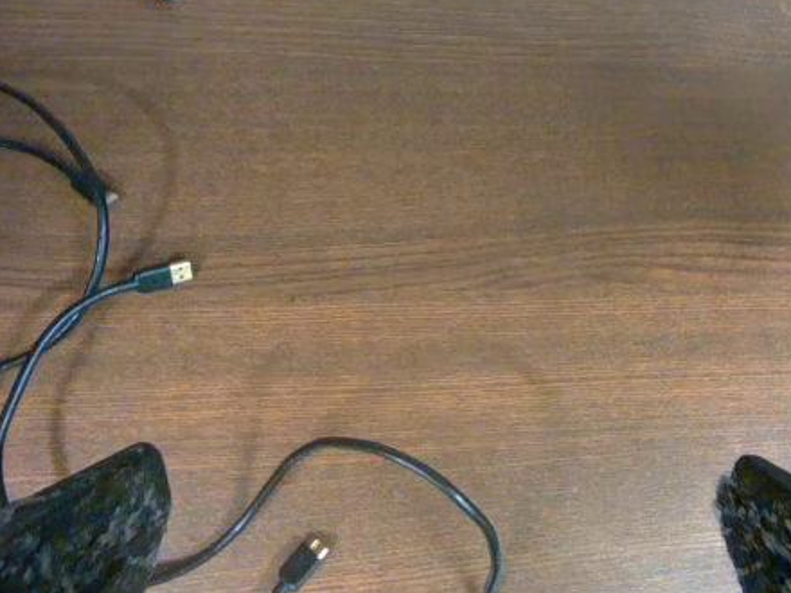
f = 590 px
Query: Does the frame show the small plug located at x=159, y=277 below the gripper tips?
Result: no
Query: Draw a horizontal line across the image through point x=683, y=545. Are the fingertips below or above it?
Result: above
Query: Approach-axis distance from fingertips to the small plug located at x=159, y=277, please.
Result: 24.3 centimeters
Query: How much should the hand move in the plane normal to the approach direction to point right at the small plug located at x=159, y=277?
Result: left by 18.0 centimeters; down by 8.3 centimeters
